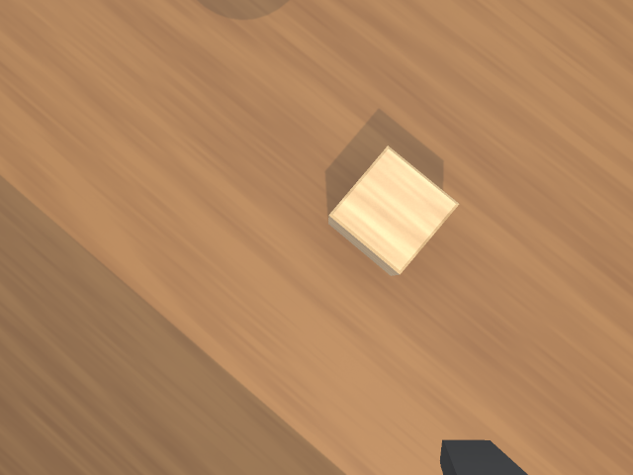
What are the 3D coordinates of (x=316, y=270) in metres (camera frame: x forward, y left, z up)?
(0.347, 0.000, -0.018)

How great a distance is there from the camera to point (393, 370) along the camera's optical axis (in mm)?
342

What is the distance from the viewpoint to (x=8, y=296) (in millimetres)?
347

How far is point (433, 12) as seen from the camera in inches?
14.06

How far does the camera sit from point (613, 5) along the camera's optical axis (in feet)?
1.168

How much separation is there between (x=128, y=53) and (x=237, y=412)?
21.2 cm

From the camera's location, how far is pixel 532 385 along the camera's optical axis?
0.341 metres

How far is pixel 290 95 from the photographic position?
35.4 cm

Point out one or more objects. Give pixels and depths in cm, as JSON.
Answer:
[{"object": "block", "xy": [392, 212], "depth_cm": 30.4}]

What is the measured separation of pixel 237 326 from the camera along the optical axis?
345 millimetres

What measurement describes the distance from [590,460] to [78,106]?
0.342 metres

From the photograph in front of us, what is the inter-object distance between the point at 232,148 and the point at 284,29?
75 millimetres

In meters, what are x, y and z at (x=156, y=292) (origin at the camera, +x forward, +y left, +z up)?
(0.347, 0.089, -0.031)

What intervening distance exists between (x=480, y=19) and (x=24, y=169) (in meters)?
0.272

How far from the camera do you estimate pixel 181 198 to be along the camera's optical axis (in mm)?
351
